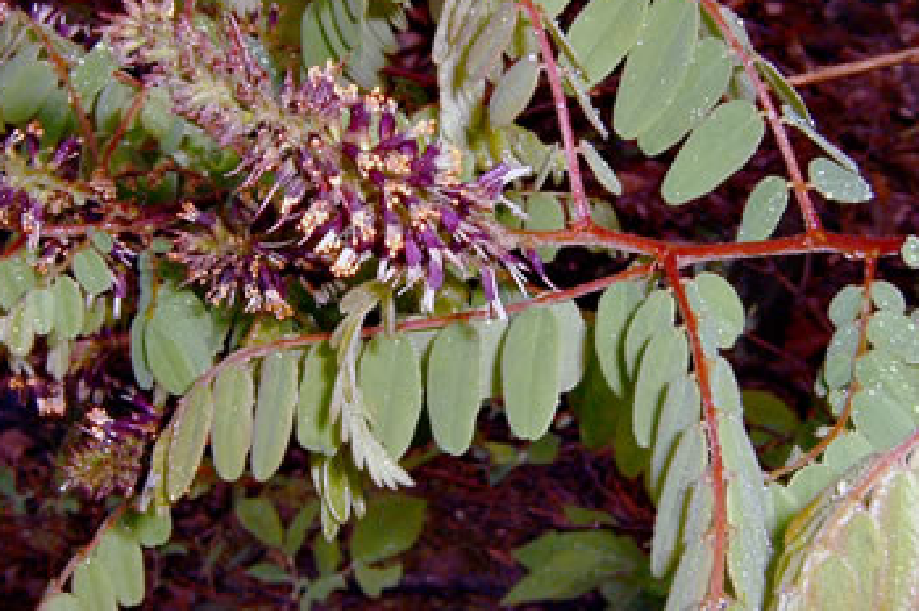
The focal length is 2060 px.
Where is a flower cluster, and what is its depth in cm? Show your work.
Pixel: (314, 172)
Edge pixels: (109, 35), (493, 288)
Span in the image = sqrt((493 - 109)^2 + (288 - 35)^2) = 460 px
True span: about 6.9 cm
Distance = focal length * true span / span in the image = 2060 * 6.9 / 460 = 30.9 cm
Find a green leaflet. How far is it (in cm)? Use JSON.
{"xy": [901, 549], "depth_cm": 27.8}
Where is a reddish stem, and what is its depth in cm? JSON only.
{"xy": [749, 69], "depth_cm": 35.6}
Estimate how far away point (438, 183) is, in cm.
31.0
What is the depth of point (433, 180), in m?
0.310
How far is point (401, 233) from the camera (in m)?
0.309
